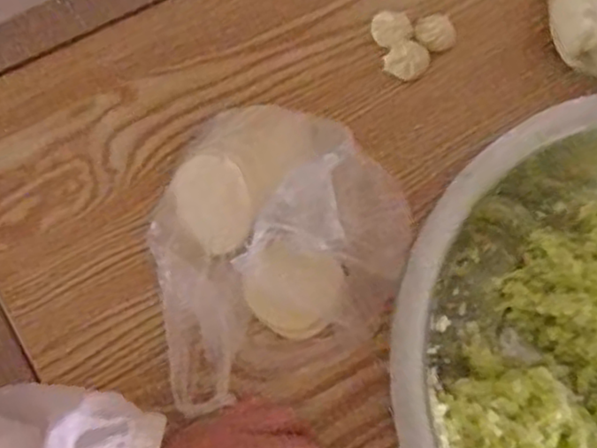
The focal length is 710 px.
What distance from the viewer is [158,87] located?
1.682 ft

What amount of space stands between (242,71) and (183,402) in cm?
24.4

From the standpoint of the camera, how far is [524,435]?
371 millimetres

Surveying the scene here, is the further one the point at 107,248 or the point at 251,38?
the point at 251,38

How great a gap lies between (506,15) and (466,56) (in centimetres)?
5.2

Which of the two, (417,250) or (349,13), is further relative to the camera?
(349,13)

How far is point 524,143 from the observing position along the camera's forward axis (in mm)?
404

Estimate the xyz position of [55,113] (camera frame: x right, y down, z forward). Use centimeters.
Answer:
(-17.1, -7.7, 49.6)

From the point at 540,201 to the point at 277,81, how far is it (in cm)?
20.5

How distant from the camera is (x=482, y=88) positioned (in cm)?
53.5

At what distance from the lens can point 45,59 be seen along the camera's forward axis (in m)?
0.516

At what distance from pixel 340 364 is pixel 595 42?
0.949ft

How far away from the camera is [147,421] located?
1.209 feet

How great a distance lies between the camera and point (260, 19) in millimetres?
547

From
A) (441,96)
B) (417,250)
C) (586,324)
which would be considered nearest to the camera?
(417,250)

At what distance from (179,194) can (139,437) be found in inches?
5.69

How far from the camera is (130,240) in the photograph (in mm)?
458

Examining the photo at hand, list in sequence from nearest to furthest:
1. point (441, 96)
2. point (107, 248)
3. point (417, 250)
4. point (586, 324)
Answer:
point (417, 250) → point (586, 324) → point (107, 248) → point (441, 96)

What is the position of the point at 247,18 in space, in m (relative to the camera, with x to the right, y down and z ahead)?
(-0.040, -0.159, 0.547)

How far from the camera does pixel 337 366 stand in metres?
0.429

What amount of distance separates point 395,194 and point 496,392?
5.44 inches

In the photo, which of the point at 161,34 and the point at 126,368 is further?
the point at 161,34

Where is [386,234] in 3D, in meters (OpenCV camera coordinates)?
(0.054, 0.006, 0.436)
